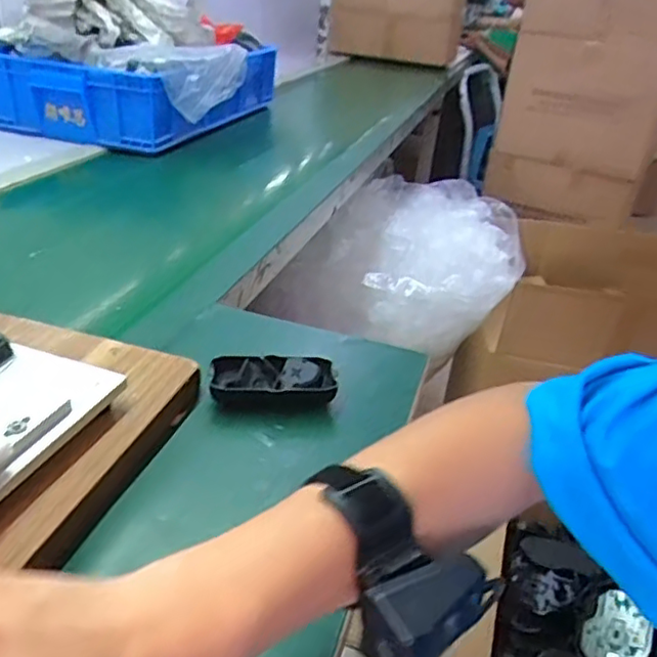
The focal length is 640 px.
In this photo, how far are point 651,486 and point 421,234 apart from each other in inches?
48.13

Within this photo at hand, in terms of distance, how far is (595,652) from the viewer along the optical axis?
820mm

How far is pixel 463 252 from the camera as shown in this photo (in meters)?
1.476

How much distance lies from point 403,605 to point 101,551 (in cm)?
22.4

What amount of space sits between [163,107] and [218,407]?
31.58 inches

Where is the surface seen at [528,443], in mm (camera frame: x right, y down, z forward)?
(109, 63, 349)

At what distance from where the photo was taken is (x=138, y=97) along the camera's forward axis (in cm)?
112.3

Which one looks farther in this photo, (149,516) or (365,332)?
(365,332)

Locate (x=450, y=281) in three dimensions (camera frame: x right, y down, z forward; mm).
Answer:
(266, -101, 1388)

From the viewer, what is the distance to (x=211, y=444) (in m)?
0.504

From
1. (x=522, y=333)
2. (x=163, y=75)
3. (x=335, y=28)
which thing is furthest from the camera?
(x=335, y=28)

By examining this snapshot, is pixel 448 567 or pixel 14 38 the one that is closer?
pixel 448 567

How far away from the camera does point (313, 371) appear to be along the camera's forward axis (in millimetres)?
558

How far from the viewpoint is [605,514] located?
0.333 meters

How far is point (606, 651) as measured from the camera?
81.3 cm

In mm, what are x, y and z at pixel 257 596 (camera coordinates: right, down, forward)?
(-30, 113, 270)

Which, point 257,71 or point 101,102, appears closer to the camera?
point 101,102

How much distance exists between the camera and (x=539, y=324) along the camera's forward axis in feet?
4.433

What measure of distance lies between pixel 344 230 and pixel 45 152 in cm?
62.5

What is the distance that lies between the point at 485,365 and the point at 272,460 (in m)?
1.014

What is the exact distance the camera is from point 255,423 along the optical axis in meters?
0.533

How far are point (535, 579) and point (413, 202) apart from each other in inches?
39.44

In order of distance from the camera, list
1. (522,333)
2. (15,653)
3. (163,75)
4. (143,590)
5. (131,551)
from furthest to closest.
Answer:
(522,333) → (163,75) → (131,551) → (143,590) → (15,653)
